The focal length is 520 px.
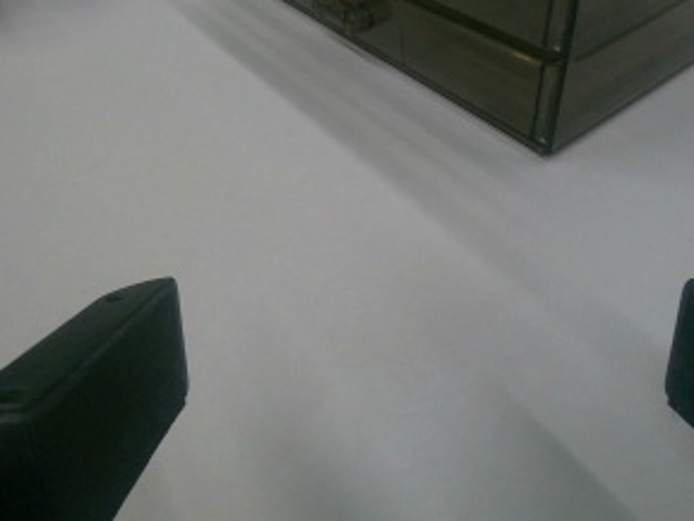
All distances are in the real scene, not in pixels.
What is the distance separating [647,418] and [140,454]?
109mm

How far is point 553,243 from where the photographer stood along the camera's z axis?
15.5 cm

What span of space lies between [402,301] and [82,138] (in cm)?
16.2

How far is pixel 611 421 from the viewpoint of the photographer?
0.119 m

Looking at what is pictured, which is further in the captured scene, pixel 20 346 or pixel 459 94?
pixel 459 94

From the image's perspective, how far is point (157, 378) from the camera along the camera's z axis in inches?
3.02

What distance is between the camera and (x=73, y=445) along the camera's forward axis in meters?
0.059

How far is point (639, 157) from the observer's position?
176mm

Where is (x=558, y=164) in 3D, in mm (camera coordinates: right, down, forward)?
(73, -33, 178)

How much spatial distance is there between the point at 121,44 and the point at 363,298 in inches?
8.59

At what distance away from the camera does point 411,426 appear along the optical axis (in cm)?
12.5

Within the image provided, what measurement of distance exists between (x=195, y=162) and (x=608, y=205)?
0.489ft

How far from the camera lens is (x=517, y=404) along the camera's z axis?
12.4 cm

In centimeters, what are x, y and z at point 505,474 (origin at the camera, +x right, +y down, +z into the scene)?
(3.5, 4.8, 11.5)

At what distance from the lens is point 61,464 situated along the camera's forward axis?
0.057 m

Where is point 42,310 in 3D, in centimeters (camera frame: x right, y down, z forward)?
(-9.4, 1.6, 16.4)

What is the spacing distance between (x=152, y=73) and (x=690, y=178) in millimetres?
233

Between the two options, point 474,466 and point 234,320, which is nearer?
point 474,466

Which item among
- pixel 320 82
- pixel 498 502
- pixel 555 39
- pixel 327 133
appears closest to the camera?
pixel 498 502

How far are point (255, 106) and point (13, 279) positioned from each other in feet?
0.368

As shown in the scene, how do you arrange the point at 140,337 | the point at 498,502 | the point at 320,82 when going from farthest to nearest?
the point at 320,82, the point at 498,502, the point at 140,337

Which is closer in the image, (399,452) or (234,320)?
(399,452)

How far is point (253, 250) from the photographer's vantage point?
169 millimetres
